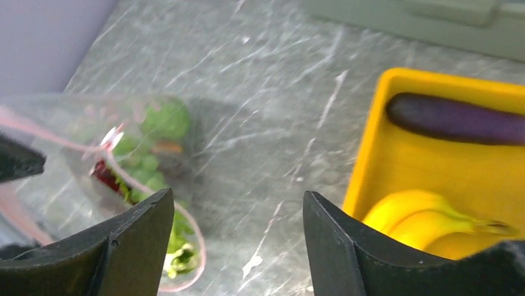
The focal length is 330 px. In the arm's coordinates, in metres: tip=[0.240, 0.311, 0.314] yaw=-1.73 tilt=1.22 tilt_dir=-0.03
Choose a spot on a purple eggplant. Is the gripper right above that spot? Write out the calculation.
Purple eggplant: pixel (442, 118)
Going straight down, the gripper lands at: (323, 242)
Offset right in the picture ≈ 0.151 m
Offset up in the picture ≈ 0.133 m
Picture right, in the arm's axes = (cos(yaw), sin(yaw)) = (cos(-1.73), sin(-1.73)) = (-0.159, -0.987)
Picture up, in the arm's axes = (-sin(yaw), cos(yaw)) = (0.987, -0.159)
Move = offset right × picture right + offset up × picture up = 0.151 × (-0.159, -0.987) + 0.133 × (0.987, -0.159) = (0.107, -0.170) m
New position = tip + move = (0.240, 0.311) + (0.107, -0.170) = (0.347, 0.141) m
Length of the move = √(0.107² + (-0.170)²) = 0.201 m
Lined up (within 0.02 m)? 0.201 ≥ 0.02, so no
